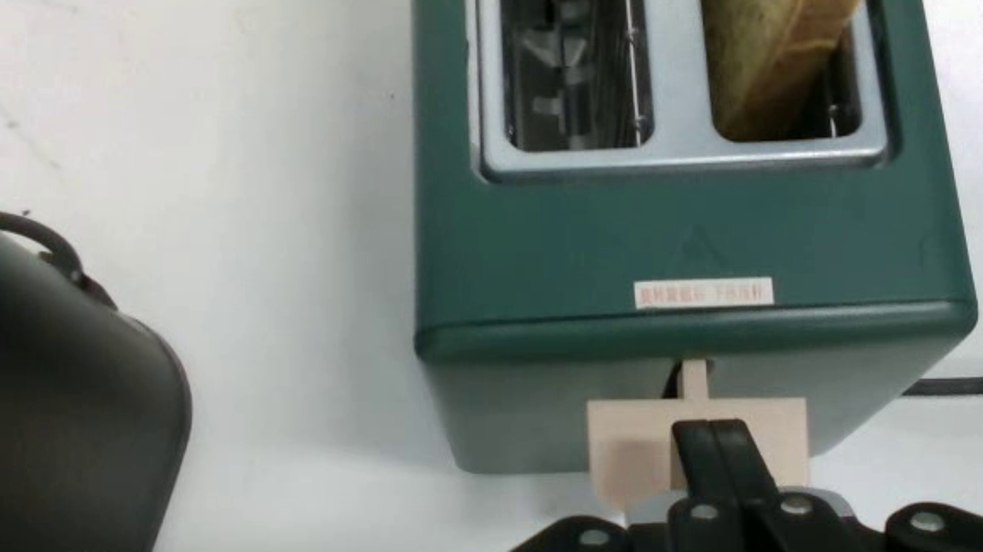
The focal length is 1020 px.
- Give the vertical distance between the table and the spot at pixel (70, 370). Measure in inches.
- 3.5 inches
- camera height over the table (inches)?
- 14.4 inches
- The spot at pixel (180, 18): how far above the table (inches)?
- 0.0 inches
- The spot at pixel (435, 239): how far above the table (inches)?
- 6.2 inches
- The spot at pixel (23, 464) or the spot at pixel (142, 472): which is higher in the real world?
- The spot at pixel (23, 464)
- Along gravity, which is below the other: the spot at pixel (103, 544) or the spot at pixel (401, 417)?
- The spot at pixel (401, 417)
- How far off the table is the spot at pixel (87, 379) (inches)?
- 3.1 inches
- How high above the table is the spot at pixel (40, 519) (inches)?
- 3.1 inches
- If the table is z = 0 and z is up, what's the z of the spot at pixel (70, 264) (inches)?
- 2.2 inches
